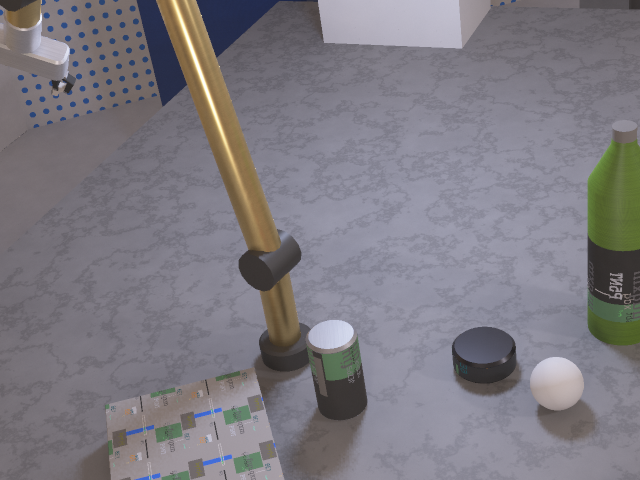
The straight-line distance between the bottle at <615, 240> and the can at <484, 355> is 0.7 feet.
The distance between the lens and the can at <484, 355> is 4.6 feet.
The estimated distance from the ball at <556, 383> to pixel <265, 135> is 3.1 feet.
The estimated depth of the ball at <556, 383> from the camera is 4.3 feet.
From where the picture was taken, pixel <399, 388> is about 4.7 feet away.
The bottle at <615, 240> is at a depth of 4.4 feet.
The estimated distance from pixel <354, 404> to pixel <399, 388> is 0.3 feet.
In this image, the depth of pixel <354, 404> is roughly 4.5 feet.
